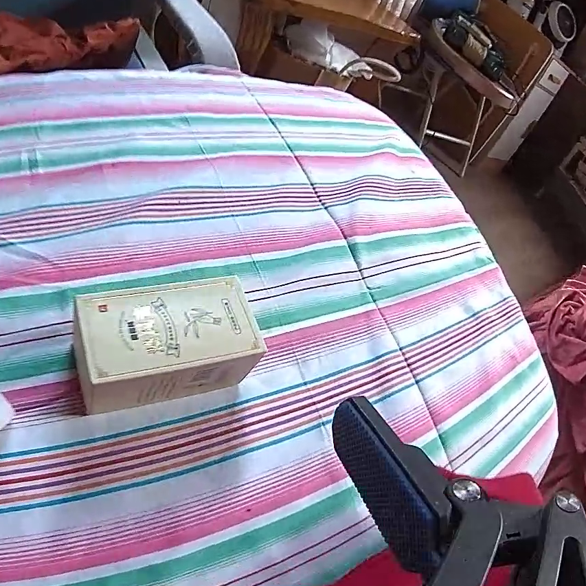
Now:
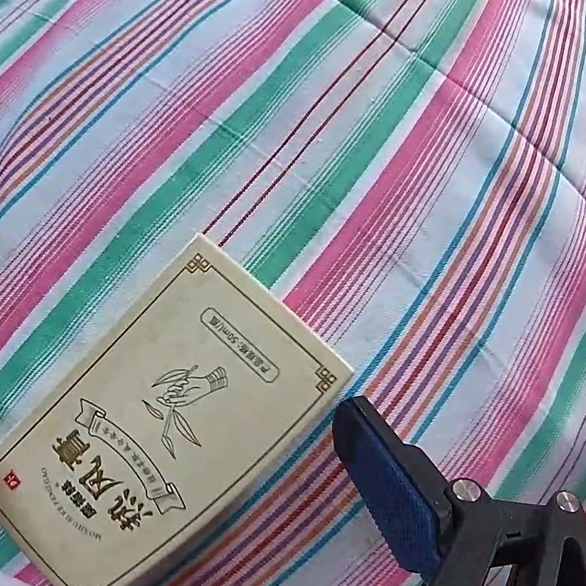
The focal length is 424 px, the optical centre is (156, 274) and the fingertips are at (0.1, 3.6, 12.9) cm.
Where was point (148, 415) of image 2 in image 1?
[184, 317]
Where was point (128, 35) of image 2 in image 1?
[239, 193]
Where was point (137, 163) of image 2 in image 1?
[207, 251]
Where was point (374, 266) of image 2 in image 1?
[286, 358]
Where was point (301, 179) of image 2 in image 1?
[275, 304]
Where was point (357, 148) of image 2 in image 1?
[309, 309]
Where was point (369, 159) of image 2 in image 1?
[311, 316]
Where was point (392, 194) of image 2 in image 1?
[314, 336]
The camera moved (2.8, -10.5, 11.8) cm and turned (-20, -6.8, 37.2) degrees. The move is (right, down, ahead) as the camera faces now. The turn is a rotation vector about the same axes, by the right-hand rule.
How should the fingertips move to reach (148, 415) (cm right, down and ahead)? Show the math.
Same point in image 1: (184, 317)
Lens distortion: small
With the camera's turn undone = (184, 317) rotated by (20, 6.8, -37.2) degrees = (207, 132)
Parallax in y = 132 - 415 = -283 px
Pixels from centre = 132 - 274 = -142 px
Depth = (focal length * move down - pixels from centre * move ahead) / parallax = (424 * (-10.5) - (-142) * 11.8) / (-283) = (-4452 - (-1675.6)) / (-283) = -2776.4 / (-283) = 9.8 cm
Right of the camera = (x - centre x) * depth / focal length = (148 - 156) * 9.8 / 424 = -0.2 cm
Down from the camera = (y - centre y) * depth / focal length = (415 - 274) * 9.8 / 424 = 3.3 cm
Offset = (right, down, depth) - fingertips = (-0.2, 3.3, 9.8) - (0.1, 3.6, 12.9) = (-0.3, -0.3, -3.1) cm
Between the fingers? maybe
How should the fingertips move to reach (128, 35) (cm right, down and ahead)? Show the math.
Same point in image 1: (239, 193)
Lens distortion: too large to triangulate
Depth ≈ 18.6 cm
Right of the camera ≈ -1.3 cm
Down from the camera ≈ -11.9 cm
Offset = (right, down, depth) - fingertips = (-1.3, -11.9, 18.6) - (0.1, 3.6, 12.9) = (-1.4, -15.5, 5.7) cm
Between the fingers? no
